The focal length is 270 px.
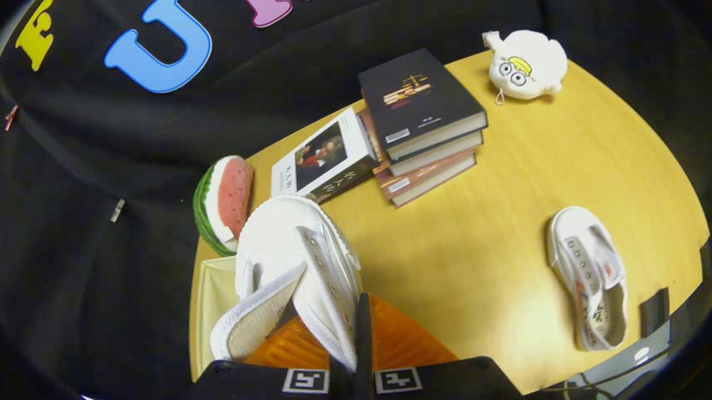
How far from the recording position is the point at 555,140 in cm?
37.1

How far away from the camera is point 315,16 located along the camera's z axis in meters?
0.554

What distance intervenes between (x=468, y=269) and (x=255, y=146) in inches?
32.00

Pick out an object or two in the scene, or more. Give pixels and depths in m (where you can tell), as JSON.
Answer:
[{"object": "toy watermelon slice", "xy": [226, 202], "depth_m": 0.597}, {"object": "single book", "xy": [325, 163], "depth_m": 0.522}, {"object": "white shoe", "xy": [300, 270]}, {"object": "pale lid panel", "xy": [212, 299], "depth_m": 0.372}, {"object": "white plush toy", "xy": [526, 65], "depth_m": 0.376}]

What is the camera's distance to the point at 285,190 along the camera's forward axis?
567 mm

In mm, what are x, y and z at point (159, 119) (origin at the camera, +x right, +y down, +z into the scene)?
(-652, -299, 687)

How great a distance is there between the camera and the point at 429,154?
40.4 centimetres

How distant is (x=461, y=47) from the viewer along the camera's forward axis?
0.683 meters

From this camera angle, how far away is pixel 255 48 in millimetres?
602

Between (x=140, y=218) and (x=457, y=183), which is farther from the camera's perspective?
(x=140, y=218)

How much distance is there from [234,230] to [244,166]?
0.223 m

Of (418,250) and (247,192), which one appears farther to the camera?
(247,192)

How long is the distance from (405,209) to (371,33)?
0.576 metres

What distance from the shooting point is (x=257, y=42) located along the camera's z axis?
588mm

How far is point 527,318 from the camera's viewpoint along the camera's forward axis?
0.903 feet

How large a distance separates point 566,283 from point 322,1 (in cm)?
84.5

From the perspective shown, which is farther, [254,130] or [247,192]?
[254,130]

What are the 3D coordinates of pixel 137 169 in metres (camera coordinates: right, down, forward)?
(-0.836, -0.126, 0.786)
